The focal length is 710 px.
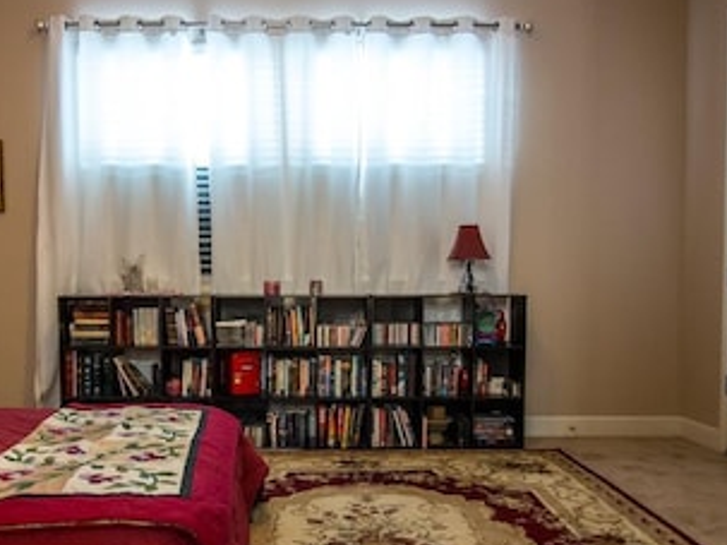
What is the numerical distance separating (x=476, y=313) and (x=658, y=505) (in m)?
1.54

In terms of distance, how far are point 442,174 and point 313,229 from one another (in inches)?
34.3

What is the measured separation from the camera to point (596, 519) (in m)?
3.07

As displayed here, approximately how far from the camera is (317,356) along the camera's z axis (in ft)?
14.2

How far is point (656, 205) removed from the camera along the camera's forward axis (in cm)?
478

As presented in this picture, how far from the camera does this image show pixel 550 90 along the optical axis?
4.72 meters

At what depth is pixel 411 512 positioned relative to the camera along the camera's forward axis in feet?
10.0

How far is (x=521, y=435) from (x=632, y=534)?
1471 millimetres

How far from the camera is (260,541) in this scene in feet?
8.69

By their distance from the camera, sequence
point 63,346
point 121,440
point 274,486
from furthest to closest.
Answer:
1. point 63,346
2. point 274,486
3. point 121,440

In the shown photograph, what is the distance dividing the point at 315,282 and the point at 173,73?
1541 millimetres

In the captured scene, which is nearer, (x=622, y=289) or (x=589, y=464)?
(x=589, y=464)

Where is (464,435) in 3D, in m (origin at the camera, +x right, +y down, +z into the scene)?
(0.60, 1.01, 4.40)

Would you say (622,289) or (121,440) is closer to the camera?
(121,440)

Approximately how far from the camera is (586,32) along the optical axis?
15.6 ft

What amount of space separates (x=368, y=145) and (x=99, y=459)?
298cm

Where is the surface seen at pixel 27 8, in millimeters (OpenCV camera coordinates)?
(-2090, -1624, 4351)

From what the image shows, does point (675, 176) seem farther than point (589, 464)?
Yes

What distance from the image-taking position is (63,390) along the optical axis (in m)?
4.09

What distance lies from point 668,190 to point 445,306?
1591 millimetres

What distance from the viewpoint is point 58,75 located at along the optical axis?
427cm

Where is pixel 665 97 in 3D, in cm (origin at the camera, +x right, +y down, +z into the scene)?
(187, -108, 481)

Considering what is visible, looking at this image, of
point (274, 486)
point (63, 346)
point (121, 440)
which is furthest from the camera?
point (63, 346)
